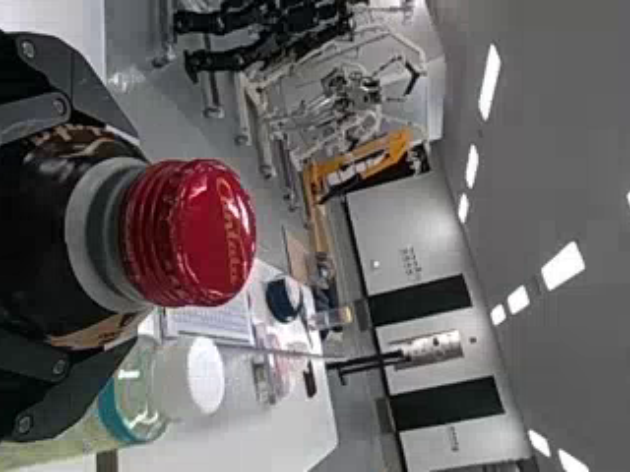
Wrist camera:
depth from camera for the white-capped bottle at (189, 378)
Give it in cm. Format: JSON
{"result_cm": 20.8}
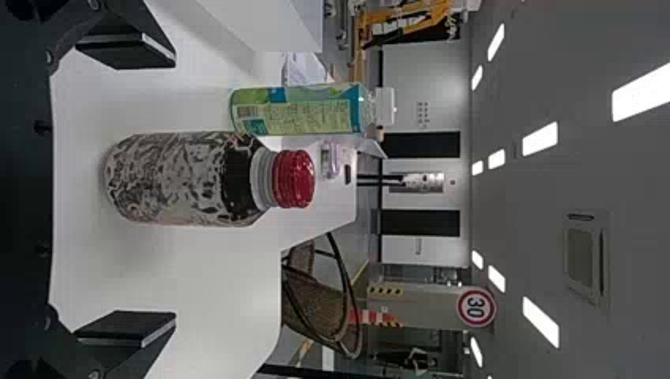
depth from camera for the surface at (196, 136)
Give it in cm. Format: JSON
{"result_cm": 22.0}
